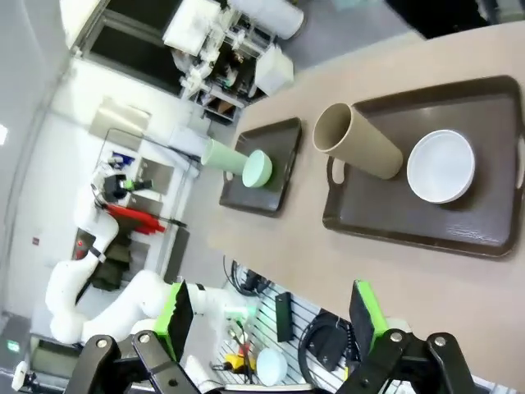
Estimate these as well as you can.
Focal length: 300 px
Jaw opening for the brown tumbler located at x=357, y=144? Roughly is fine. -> Around 3 inches.
